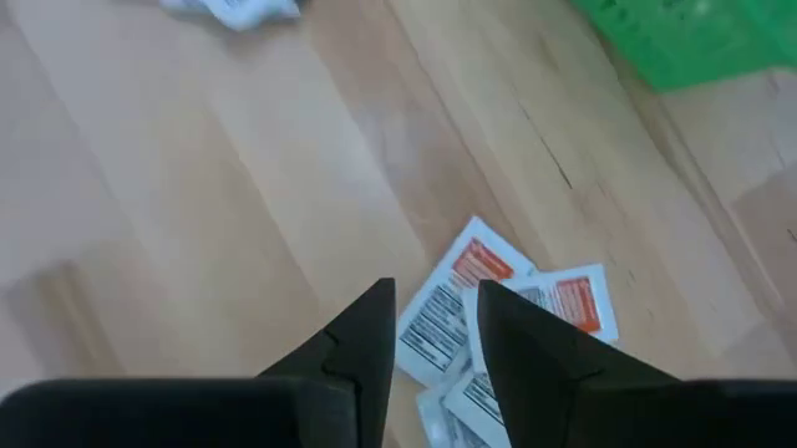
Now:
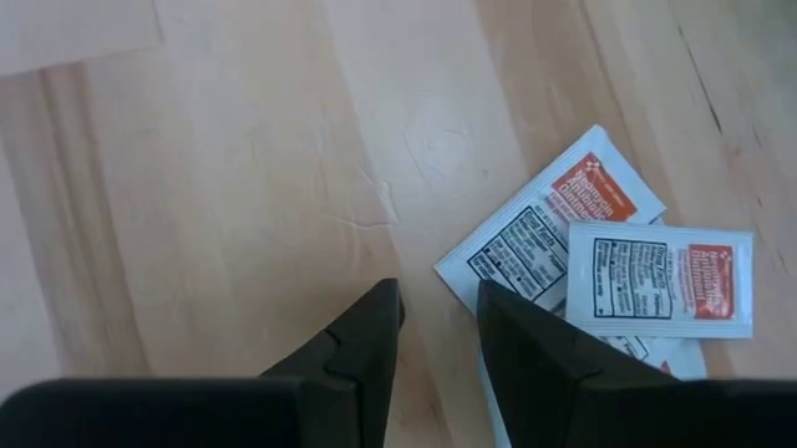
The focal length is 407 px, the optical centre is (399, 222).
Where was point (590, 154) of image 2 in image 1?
[474, 239]
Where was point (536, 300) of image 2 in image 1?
[455, 351]
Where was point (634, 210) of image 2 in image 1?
[512, 272]
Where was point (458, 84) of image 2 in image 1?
[369, 212]
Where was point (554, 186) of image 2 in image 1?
[453, 268]
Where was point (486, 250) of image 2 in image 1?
[412, 326]
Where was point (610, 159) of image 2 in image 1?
[489, 239]
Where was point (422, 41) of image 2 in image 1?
[337, 189]
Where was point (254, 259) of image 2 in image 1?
[254, 372]
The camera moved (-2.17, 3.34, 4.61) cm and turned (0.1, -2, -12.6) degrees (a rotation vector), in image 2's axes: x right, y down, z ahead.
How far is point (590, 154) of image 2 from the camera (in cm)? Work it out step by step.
Match in image 1: (474, 239)
Lens distortion: small
Without the rotation = (474, 239) rotated by (-0.1, 2, 12.6) degrees = (483, 257)
Parallax in x = 483 - 590 = -107 px
Pixels from centre = 483 - 399 = 84 px
Depth = (focal length * move right - pixels from centre * move ahead) / parallax = (407 * (-2.17) - 84 * 4.61) / (-107) = (-883.19 - 387.24) / (-107) = -1270.43 / (-107) = 11.9 cm
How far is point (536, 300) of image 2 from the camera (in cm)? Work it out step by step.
Match in image 1: (455, 351)
Lens distortion: small
Without the rotation = (455, 351) rotated by (-0.1, 2, 12.6) degrees = (440, 363)
Parallax in x = 440 - 536 = -96 px
Pixels from centre = 440 - 399 = 41 px
Depth = (focal length * move right - pixels from centre * move ahead) / parallax = (407 * (-2.17) - 41 * 4.61) / (-96) = (-883.19 - 189.01) / (-96) = -1072.2 / (-96) = 11.2 cm
